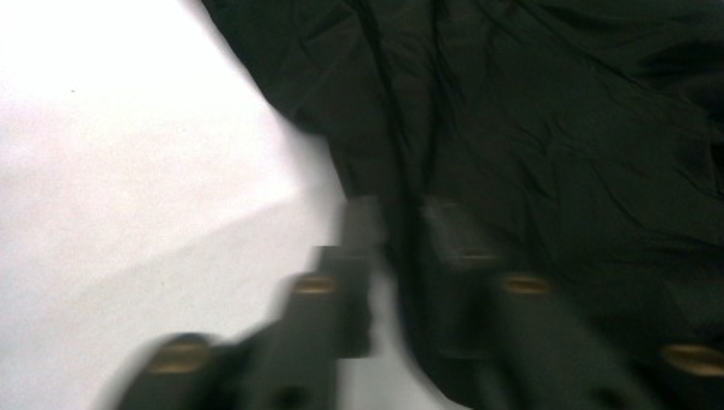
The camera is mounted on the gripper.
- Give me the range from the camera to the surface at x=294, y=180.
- Close to 5 in.
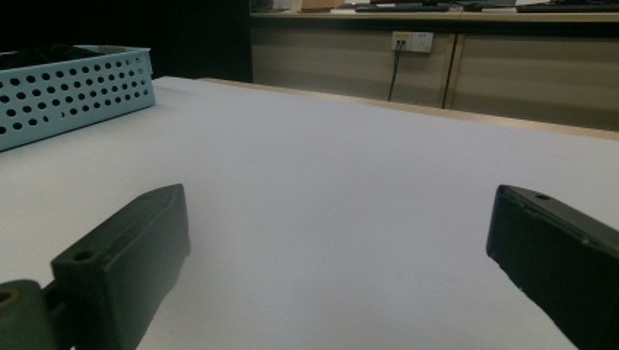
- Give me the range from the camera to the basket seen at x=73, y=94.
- Close to 16 in.
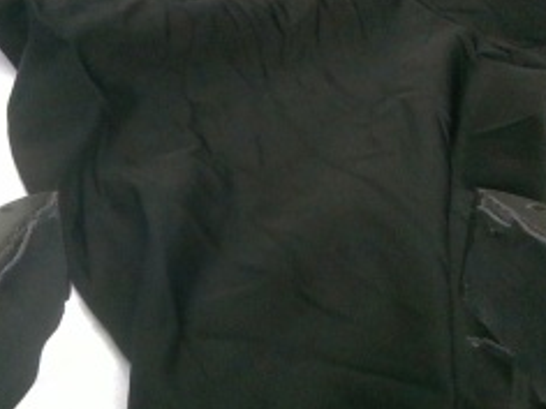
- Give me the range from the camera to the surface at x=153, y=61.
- Close to 6 in.
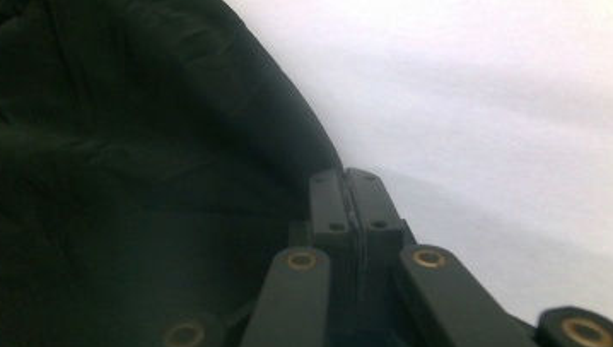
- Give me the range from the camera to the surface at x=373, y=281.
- Close to 3 in.
